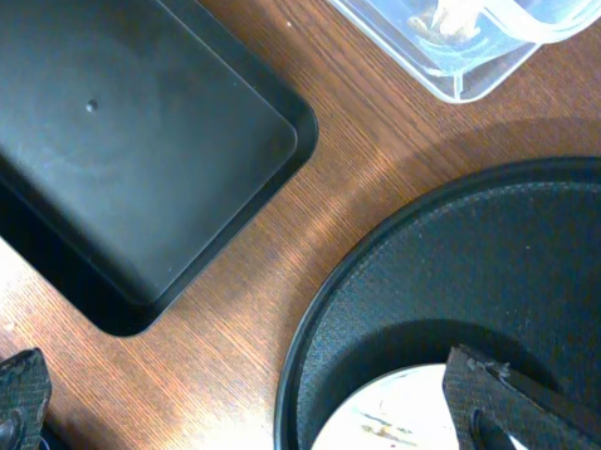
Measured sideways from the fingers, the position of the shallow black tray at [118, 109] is 9.0 centimeters left.
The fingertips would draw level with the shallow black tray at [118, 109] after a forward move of 21.5 centimeters.
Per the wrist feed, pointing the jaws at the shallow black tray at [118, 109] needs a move up.
